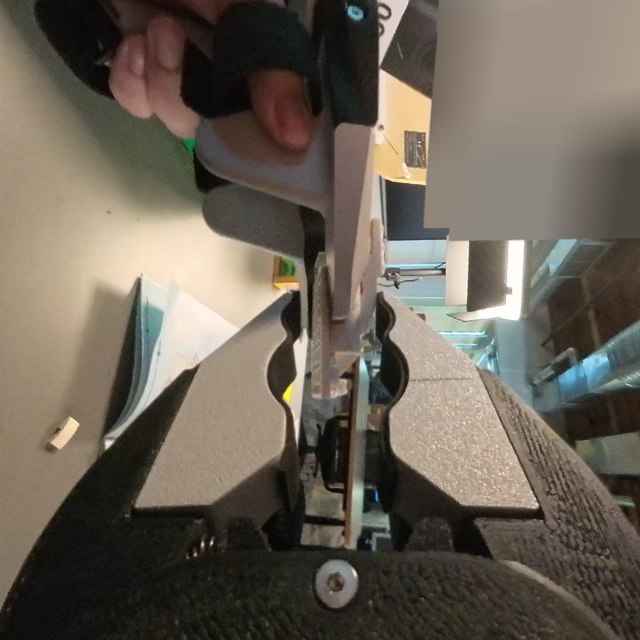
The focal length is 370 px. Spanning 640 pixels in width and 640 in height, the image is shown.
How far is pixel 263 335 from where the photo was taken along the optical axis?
0.108 metres

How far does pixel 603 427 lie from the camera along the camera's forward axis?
3.804 m

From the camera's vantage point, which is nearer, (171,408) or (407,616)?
(407,616)

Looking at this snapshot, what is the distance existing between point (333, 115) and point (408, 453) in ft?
0.350

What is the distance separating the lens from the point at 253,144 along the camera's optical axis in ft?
0.416

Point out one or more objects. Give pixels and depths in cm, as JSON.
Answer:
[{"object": "lego assembly", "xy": [318, 345], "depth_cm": 13.1}]

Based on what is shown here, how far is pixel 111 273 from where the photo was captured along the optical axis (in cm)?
26.6

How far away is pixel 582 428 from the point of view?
4179 millimetres

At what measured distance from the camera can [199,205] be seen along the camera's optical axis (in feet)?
1.241

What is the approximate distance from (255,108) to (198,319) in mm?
229

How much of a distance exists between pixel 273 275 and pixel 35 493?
1.399ft

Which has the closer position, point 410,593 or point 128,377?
point 410,593

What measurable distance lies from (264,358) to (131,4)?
14.6cm

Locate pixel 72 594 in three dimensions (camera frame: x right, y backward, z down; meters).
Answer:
(-0.035, -0.054, 0.039)

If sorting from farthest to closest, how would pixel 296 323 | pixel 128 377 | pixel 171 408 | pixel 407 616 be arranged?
1. pixel 128 377
2. pixel 296 323
3. pixel 171 408
4. pixel 407 616

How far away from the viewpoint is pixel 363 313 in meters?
0.138

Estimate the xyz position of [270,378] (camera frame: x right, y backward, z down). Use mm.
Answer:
(-12, -93, 15)

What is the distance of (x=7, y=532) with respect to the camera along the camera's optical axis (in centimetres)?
19.5
